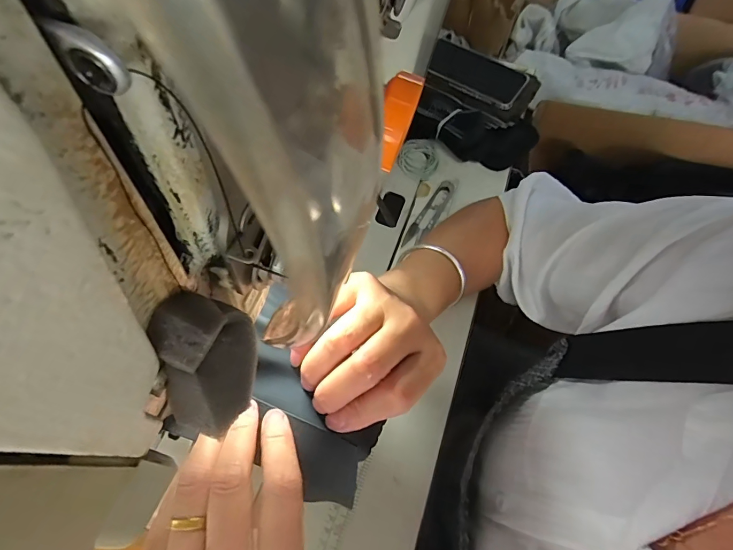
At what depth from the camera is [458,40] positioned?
1.24 meters

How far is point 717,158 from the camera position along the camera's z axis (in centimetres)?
88.3

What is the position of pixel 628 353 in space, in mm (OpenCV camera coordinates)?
(173, 52, 268)

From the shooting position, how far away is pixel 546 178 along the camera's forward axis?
425mm

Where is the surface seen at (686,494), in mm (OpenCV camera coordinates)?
(159, 109, 201)

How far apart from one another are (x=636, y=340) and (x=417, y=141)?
40.7 centimetres

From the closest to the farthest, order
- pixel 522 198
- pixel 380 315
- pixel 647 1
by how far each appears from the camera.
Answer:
pixel 380 315 → pixel 522 198 → pixel 647 1

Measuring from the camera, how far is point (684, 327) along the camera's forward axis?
0.792 ft

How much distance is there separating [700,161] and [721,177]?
0.217ft

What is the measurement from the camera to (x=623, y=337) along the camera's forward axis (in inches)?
10.82

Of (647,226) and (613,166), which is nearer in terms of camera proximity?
(647,226)

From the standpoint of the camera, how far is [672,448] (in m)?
0.22

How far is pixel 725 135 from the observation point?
2.738 feet

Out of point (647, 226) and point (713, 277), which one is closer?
point (713, 277)

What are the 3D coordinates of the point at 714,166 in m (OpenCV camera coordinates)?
(0.770, -0.241, 0.897)

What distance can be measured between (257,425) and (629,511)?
0.21 metres

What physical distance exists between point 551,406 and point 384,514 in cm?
18.4

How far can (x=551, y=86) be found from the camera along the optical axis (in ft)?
3.10

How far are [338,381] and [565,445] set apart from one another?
17.4 centimetres

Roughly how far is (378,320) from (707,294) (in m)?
0.19

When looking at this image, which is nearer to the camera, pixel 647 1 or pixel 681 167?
pixel 681 167

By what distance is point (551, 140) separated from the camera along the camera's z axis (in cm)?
92.1

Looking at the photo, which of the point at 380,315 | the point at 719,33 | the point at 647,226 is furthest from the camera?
the point at 719,33
